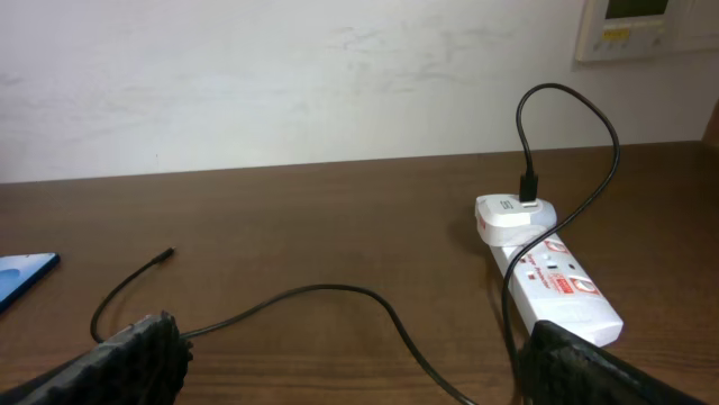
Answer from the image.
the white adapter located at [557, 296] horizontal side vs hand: Right
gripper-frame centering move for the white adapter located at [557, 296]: Right by 16 cm; down by 12 cm
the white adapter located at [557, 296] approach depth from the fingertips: 16 cm
